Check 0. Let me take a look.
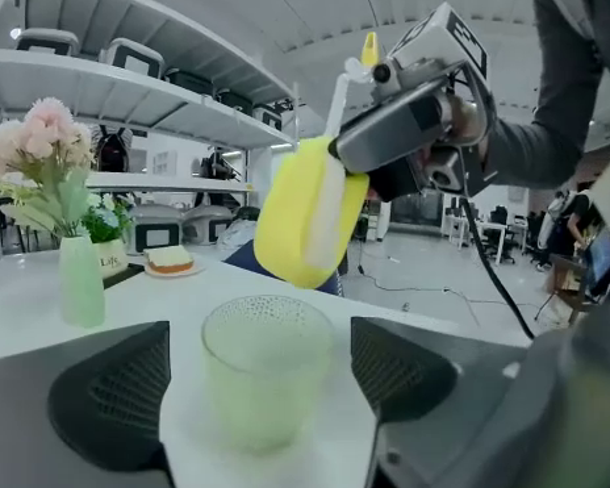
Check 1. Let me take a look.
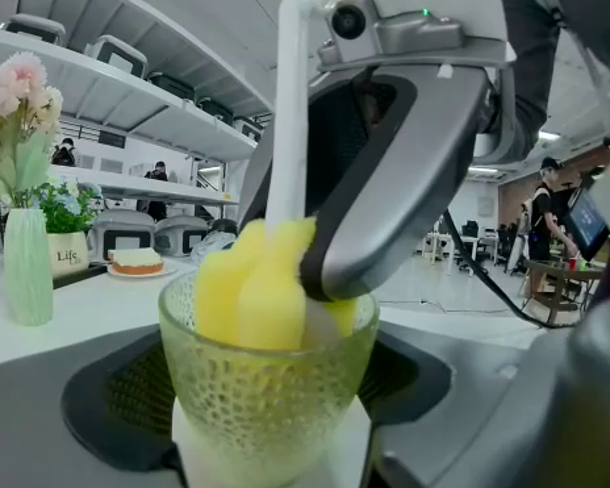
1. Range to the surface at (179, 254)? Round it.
101 centimeters
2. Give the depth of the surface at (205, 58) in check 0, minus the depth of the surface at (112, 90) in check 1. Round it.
37 centimeters
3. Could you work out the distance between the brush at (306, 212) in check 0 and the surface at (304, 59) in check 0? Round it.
285 centimeters
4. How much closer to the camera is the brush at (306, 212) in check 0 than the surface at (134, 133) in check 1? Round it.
77 centimeters
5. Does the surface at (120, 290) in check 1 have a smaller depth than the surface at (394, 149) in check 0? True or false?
false
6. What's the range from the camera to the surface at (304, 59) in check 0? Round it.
188 centimeters
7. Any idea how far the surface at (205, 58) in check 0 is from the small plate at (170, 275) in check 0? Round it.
131 centimeters
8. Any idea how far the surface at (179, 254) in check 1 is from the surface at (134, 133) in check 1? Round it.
87 centimeters
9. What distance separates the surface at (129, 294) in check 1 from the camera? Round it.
23 centimeters
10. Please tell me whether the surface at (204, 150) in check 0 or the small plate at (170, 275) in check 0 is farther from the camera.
the surface at (204, 150) in check 0
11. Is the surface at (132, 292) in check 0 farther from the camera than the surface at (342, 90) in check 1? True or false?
true
